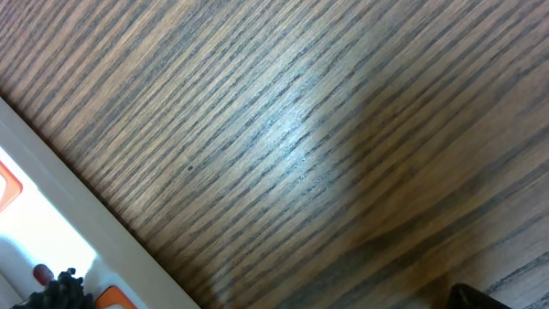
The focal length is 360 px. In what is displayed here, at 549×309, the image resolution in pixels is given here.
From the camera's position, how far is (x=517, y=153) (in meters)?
0.090

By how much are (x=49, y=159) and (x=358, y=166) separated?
3.90 inches

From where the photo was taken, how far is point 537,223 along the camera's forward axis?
3.55 inches

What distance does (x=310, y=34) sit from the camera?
0.329 feet

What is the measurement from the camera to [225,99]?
0.107 m

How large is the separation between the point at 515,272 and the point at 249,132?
8.1 cm

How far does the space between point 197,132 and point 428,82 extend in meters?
0.067

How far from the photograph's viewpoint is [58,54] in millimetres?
120

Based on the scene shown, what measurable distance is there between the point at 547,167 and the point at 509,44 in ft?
0.105

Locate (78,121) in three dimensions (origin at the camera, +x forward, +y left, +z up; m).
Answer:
(0.120, 0.066, 0.011)

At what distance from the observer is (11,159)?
10.6 centimetres

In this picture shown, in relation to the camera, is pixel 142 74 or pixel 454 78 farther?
pixel 142 74

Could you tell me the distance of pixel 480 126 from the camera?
9.2cm

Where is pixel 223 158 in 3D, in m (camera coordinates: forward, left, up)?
(0.109, 0.016, -0.001)

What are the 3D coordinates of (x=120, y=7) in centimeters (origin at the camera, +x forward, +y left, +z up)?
(11.3, 4.8, 4.6)

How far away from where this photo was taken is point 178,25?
0.357 feet

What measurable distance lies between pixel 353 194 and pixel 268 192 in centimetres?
2.5

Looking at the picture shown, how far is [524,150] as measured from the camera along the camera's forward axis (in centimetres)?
9.0

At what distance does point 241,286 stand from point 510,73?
0.312 feet
